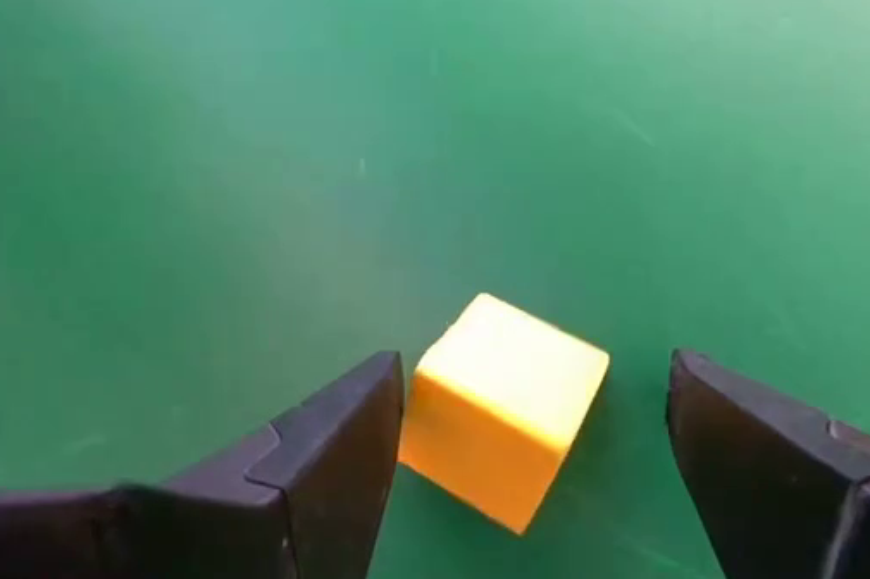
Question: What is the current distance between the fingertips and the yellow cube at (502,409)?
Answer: Around 0.7 in to the yellow cube at (502,409).

